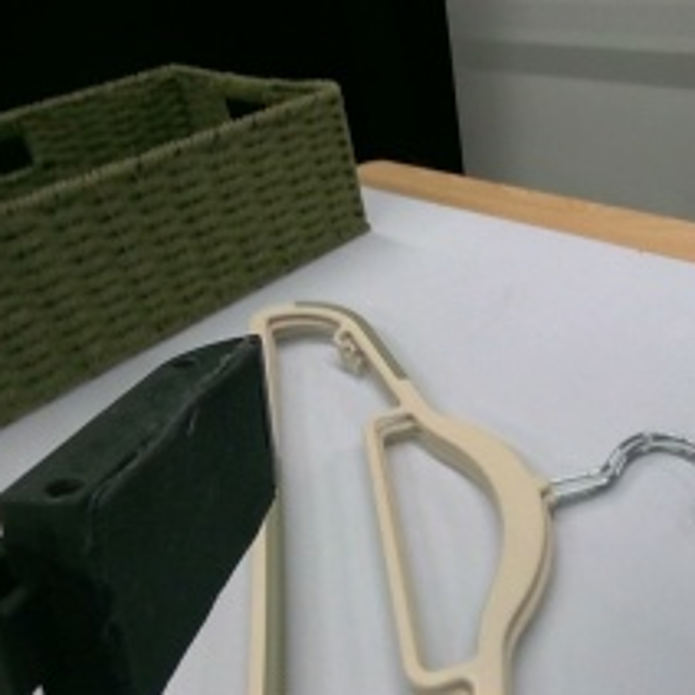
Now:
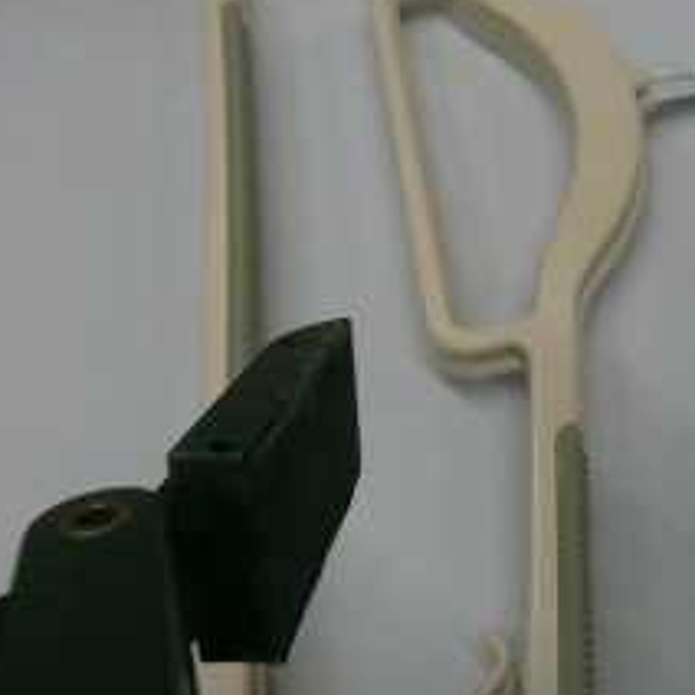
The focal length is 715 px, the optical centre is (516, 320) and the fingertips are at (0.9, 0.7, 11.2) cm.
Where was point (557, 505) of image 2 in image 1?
out of view
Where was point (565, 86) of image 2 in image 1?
[494, 489]
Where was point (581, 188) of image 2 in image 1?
[507, 560]
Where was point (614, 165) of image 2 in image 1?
[527, 540]
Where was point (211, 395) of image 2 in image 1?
out of view
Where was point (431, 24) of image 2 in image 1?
[406, 449]
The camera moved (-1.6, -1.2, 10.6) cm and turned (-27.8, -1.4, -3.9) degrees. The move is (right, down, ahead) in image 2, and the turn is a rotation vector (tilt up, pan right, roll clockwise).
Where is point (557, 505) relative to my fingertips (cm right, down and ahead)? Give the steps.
In image 1: out of view, so can't triangulate
Estimated depth ≈ 15.9 cm
Right of the camera = (x - centre x) · depth / focal length = (557 - 516) · 15.9 / 715 = 0.9 cm
Down from the camera = (y - centre y) · depth / focal length = (505 - 320) · 15.9 / 715 = 4.1 cm
From the fingertips = (right, down, depth) - fingertips = (0.9, 4.1, 15.9) - (0.9, 0.7, 11.2) = (0.0, 3.4, 4.7) cm
Between the fingers? no
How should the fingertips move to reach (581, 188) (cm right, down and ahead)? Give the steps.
In image 1: (507, 560)
Lens distortion: small
Without the rotation = (507, 560) rotated by (27.8, 1.4, 3.9) degrees = (521, 203)
Disparity in x = 521 - 581 = -60 px
Pixels from centre = 521 - 516 = 5 px
Depth = (focal length · move right - pixels from centre · move ahead) / disparity = (715 · (-1.6) - 5 · 10.6) / (-60) = (-1144 - 53) / (-60) = -1197 / (-60) = 19.9 cm
Right of the camera = (x - centre x) · depth / focal length = (581 - 516) · 19.9 / 715 = 1.8 cm
Down from the camera = (y - centre y) · depth / focal length = (188 - 320) · 19.9 / 715 = -3.7 cm
From the fingertips = (right, down, depth) - fingertips = (1.8, -3.7, 19.9) - (0.9, 0.7, 11.2) = (0.9, -4.4, 8.7) cm
Between the fingers? no
